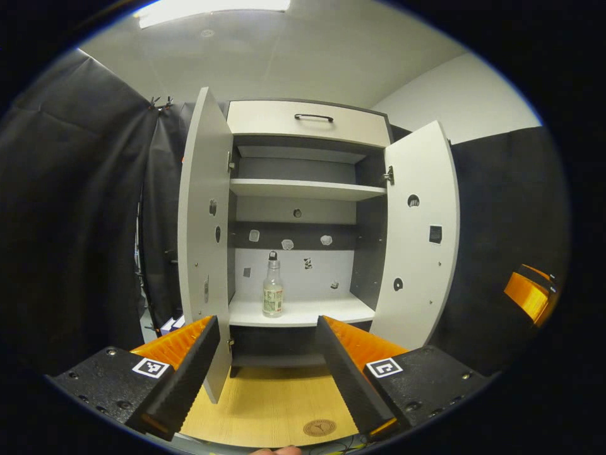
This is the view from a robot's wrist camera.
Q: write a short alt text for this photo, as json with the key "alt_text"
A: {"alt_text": "wide-angle view past two gripper jaws of a white and grey cabinet with its doors open and a clear bottle on a shelf"}
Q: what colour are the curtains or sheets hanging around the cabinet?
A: black
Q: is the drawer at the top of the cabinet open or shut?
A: shut
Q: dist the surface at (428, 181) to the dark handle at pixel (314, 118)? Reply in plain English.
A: The surface at (428, 181) and the dark handle at pixel (314, 118) sit about 367 mm from each other.
